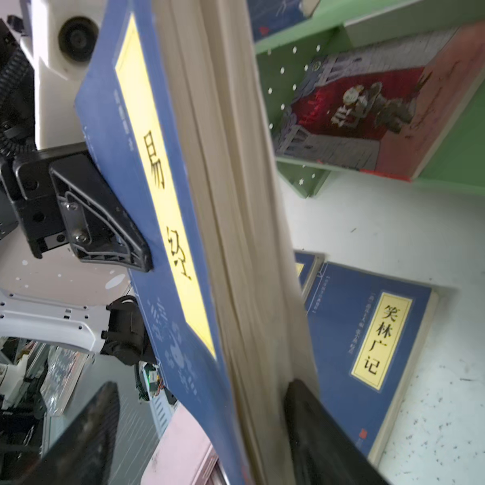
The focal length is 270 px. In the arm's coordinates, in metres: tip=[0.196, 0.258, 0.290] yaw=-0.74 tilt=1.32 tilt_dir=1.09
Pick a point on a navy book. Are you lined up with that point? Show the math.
Navy book: at (369, 314)
Spot straight below the gripper: (422, 458)
Error right in the picture ≈ 0.009 m (as if seen from straight overhead; perspective puts the point's pixel left of the landing spot)
Error up in the picture ≈ 0.121 m
Picture right, in the arm's axes = (cos(yaw), sin(yaw)) = (cos(-0.74), sin(-0.74)) = (0.738, -0.674)
Picture up, in the arm's axes = (-sin(yaw), cos(yaw)) = (0.674, 0.738)
Move = error right × picture right + error up × picture up = 0.009 × (0.738, -0.674) + 0.121 × (0.674, 0.738) = (0.088, 0.083) m
Target = tip + move = (0.196, 0.258) + (0.088, 0.083) = (0.284, 0.341) m
Length of the move = √(0.088² + 0.083²) = 0.121 m
Lined up (within 0.02 m)? 0.121 ≥ 0.02, so no
